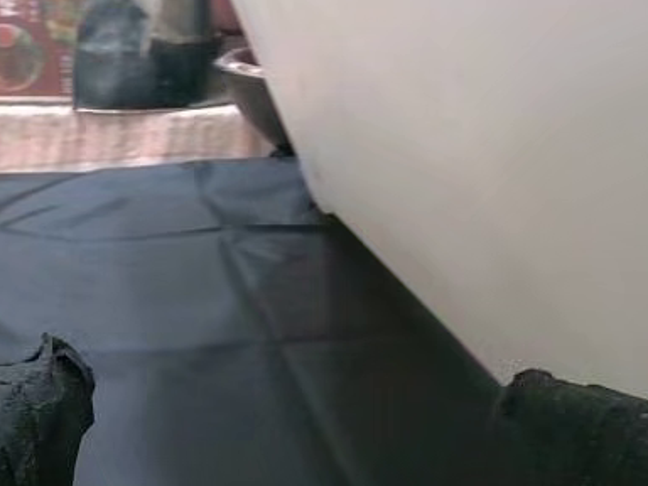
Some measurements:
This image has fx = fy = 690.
The surface at x=218, y=289 is at a depth of 43.3 centimetres.
The red box at x=12, y=43 is at a depth of 94.2 centimetres.
The surface at x=382, y=436 is at a depth of 30.2 centimetres.
The surface at x=91, y=36 is at a depth of 94.6 centimetres.
The surface at x=90, y=243 is at a depth of 48.7 centimetres.
The surface at x=31, y=54 is at a depth of 95.3 centimetres.
